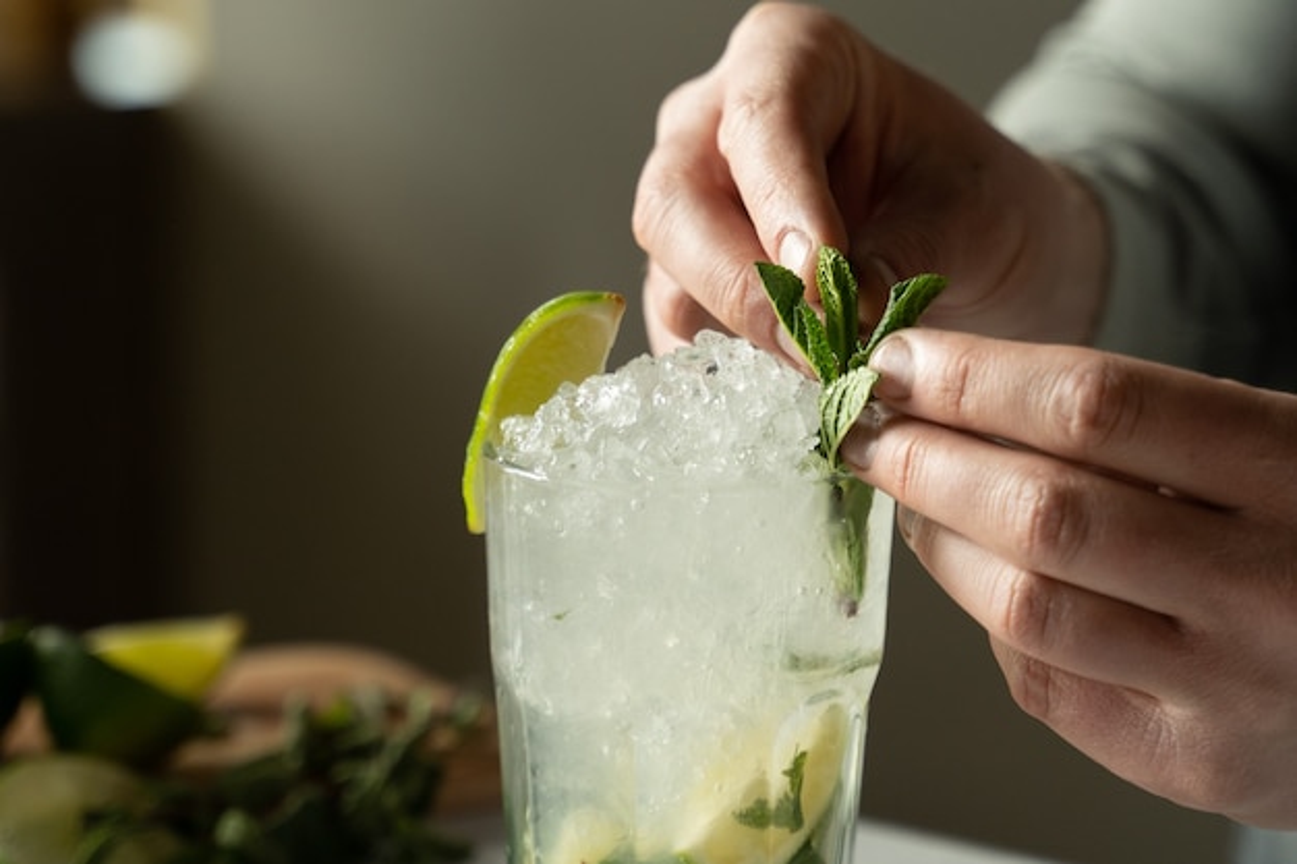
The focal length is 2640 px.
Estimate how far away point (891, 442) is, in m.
0.515
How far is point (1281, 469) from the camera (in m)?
0.500
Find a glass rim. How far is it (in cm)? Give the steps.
Position in the image: (678, 479)
Edges: (483, 458), (856, 479)
Size in the image = √((856 − 483)² + (479 − 458)²) = 374 px
Real size ≈ 7.3 cm
Distance from the camera = focal length × real size / size in the image = 2640 × 7.3 / 374 = 51.5 cm
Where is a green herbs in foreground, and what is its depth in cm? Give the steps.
Position in the image: (842, 334)
Edges: (836, 249), (838, 463)
Size in the image = √((838 − 836)² + (463 − 249)²) = 214 px
Real size ≈ 4.2 cm
Distance from the camera = focal length × real size / size in the image = 2640 × 4.2 / 214 = 51.8 cm
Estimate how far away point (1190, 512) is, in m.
0.507
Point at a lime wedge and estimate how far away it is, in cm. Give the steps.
Position in the image: (539, 371)
Edges: (465, 510), (597, 293)
Size in the image = √((597 − 465)² + (510 − 293)²) = 254 px
Real size ≈ 5.6 cm
Distance from the camera = focal length × real size / size in the image = 2640 × 5.6 / 254 = 58.2 cm
